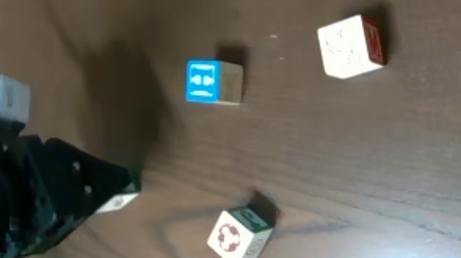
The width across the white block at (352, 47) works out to 0.040 meters.
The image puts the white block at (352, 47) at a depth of 0.312 meters.
